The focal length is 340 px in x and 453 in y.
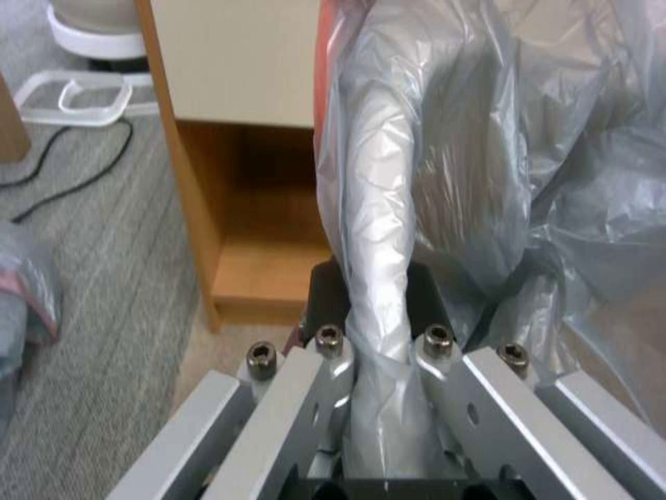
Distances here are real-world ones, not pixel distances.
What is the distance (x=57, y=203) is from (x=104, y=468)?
1.405 feet

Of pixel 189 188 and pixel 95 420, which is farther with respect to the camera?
pixel 95 420

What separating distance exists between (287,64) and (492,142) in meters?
0.205

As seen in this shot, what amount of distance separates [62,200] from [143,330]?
0.313m

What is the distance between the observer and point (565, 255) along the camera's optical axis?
173mm

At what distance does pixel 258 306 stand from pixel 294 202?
16.3 centimetres

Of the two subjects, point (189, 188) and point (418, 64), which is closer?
point (418, 64)

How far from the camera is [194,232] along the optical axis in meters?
0.406

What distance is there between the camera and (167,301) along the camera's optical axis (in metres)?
0.540

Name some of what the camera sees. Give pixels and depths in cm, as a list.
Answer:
- garbage bag (445, 173): 16.0 cm

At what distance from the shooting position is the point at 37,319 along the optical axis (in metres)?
0.455

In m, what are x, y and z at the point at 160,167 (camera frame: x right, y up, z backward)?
(-0.369, 0.133, -0.720)

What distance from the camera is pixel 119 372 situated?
47.0cm

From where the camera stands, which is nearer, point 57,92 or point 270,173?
point 270,173

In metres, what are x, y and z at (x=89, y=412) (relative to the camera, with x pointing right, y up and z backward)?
(-0.319, -0.159, -0.438)

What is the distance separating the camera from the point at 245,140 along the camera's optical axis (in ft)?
2.151

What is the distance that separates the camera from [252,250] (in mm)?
522

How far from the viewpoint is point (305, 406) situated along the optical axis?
0.076 m
